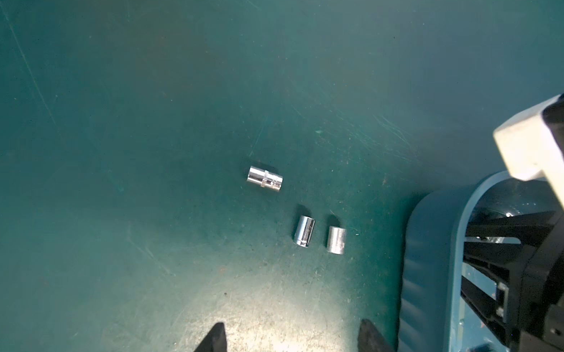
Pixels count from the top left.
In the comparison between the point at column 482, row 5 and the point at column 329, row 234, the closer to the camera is the point at column 329, row 234.
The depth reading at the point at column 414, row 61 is 21cm.
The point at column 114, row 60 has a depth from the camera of 17cm.
